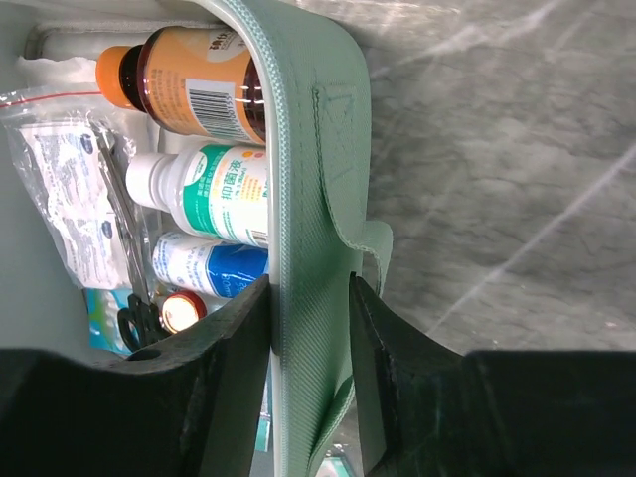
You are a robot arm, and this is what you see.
Q1. Fingertips: closer than 9.2 cm to the green label at x=214, y=189?
A1. yes

Q2. Q: lateral offset of the blue-labelled bottle at x=204, y=266 from the end effector's fingertips. [centimetres]
A2. 5.6 cm to the left

Q3. With 7 cm more along my pointing direction, would I still be short of the blue-labelled bottle at x=204, y=266?
A3. no

